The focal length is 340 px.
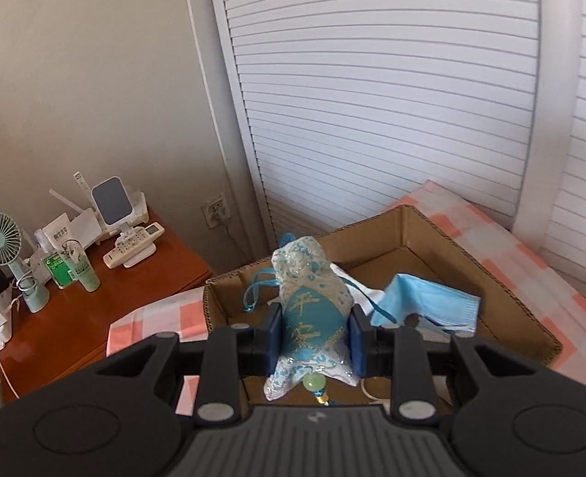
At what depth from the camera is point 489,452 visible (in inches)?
1.72

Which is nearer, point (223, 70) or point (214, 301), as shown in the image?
point (214, 301)

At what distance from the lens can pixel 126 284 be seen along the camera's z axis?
1.865 ft

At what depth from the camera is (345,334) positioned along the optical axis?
0.422 ft

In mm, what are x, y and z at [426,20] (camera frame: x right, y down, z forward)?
(185, -310, 387)

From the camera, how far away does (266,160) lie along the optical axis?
0.94 meters

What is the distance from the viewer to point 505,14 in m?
0.29

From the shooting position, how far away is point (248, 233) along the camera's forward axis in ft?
3.76

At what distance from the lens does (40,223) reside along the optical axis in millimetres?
676

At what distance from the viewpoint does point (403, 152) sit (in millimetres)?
566

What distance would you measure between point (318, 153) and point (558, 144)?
0.52m

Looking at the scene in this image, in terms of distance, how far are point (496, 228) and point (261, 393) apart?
0.38 m

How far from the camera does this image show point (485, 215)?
0.46 metres

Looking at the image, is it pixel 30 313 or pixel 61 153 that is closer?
pixel 30 313

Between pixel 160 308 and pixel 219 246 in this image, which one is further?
pixel 219 246

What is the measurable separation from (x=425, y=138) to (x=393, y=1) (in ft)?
0.75

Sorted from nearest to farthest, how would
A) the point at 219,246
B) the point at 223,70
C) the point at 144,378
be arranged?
the point at 144,378 < the point at 223,70 < the point at 219,246

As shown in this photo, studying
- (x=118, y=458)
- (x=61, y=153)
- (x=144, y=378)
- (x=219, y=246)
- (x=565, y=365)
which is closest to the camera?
(x=118, y=458)

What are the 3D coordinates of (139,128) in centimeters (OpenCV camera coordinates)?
(-39.3, -27.4, 77.5)

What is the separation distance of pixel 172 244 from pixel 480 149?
56.6 centimetres

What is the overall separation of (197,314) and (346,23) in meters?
0.51

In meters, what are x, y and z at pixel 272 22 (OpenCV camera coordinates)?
(-0.051, -0.454, 0.620)

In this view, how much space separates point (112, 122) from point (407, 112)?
26.32 inches
